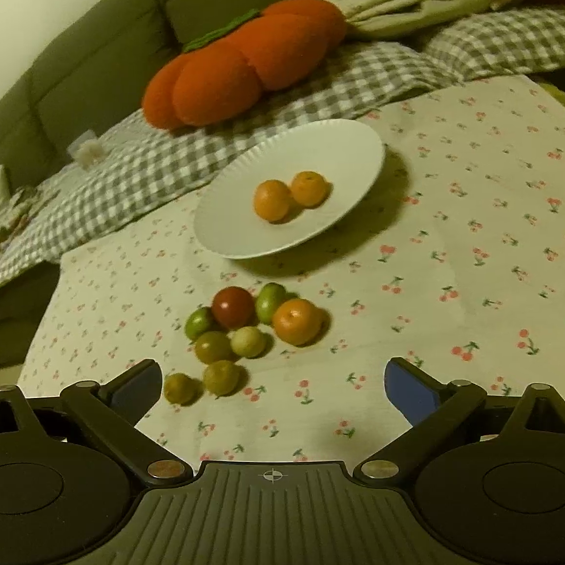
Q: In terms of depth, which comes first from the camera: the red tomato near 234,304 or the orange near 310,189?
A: The red tomato.
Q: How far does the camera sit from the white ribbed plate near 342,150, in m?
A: Roughly 0.367 meters.
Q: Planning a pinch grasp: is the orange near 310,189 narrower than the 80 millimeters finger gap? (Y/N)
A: Y.
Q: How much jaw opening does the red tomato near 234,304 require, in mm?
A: Roughly 36 millimeters.
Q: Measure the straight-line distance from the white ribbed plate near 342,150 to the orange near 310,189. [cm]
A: Roughly 6.7 centimeters.
